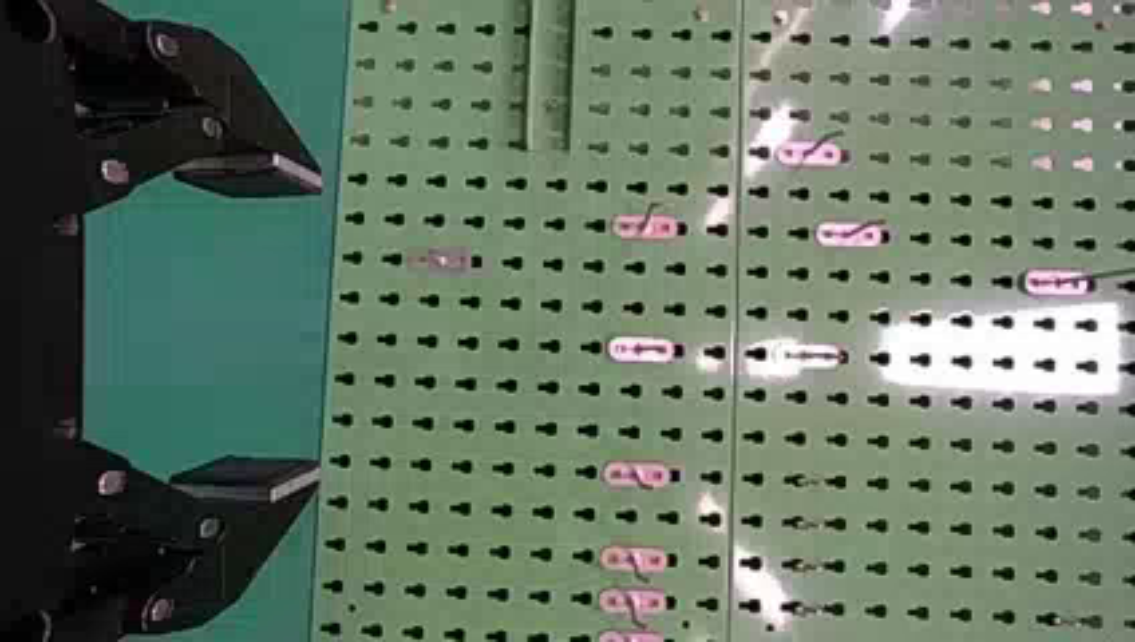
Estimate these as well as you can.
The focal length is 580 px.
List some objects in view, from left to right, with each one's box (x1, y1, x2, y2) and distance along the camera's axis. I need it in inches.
green metal pegboard: [313, 0, 1135, 642]; 31.7 in
pink pegboard hook: [600, 546, 669, 580]; 31.0 in
pink pegboard hook: [600, 588, 667, 623]; 30.9 in
pink pegboard hook: [602, 460, 672, 490]; 31.3 in
pink pegboard hook: [608, 337, 683, 364]; 31.6 in
pink pegboard hook: [613, 203, 680, 241]; 32.0 in
pink pegboard hook: [774, 342, 849, 369]; 31.5 in
pink pegboard hook: [776, 142, 843, 169]; 32.1 in
pink pegboard hook: [816, 219, 889, 249]; 31.8 in
pink pegboard hook: [1020, 270, 1095, 297]; 31.4 in

